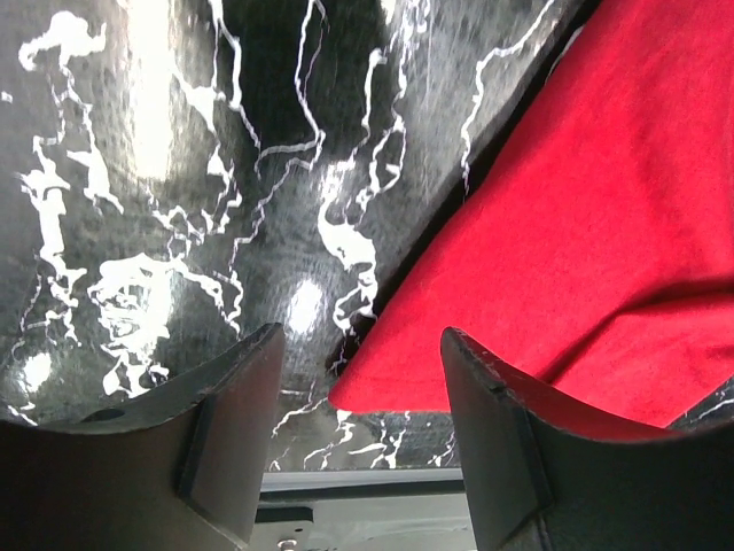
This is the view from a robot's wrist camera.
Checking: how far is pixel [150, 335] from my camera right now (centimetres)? 18.6 centimetres
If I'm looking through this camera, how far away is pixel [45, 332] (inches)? 6.9 inches
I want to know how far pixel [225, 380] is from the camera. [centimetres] 9.6 centimetres
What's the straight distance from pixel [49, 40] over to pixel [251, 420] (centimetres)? 11.0 centimetres
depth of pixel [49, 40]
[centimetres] 11.4 centimetres
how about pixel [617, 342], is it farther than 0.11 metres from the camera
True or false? True
